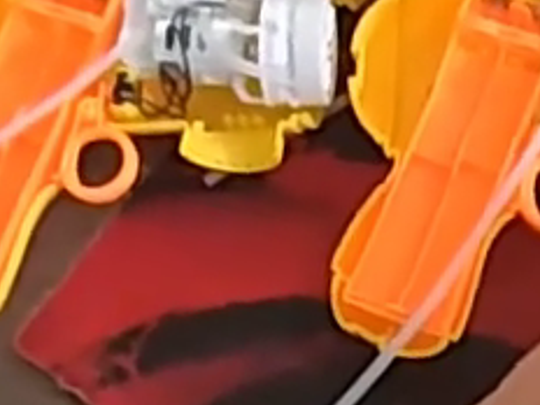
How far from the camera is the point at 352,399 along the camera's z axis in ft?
1.26

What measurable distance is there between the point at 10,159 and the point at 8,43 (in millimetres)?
40

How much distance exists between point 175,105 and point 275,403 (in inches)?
3.99

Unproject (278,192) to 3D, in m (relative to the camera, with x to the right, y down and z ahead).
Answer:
(0.003, -0.003, 0.433)

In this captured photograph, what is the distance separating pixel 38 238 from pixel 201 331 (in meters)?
0.06

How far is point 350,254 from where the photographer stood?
39.6 cm

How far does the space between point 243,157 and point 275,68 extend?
0.03 meters

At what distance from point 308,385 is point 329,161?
7.6 cm

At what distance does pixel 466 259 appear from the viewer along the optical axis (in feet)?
1.26

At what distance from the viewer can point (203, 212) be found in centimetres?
43.4

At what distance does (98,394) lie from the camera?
409 millimetres

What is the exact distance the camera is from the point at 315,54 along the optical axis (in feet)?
1.33

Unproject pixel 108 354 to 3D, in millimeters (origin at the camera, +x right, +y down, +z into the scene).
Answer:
(-49, 47, 414)

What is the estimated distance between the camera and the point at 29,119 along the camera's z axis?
42.9 cm

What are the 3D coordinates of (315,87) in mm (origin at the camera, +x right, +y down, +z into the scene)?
(14, -36, 408)

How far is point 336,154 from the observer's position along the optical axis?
0.43 metres

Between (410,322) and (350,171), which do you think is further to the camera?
(350,171)

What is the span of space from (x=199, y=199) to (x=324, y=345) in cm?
6.7

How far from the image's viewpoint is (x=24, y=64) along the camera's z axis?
438 mm
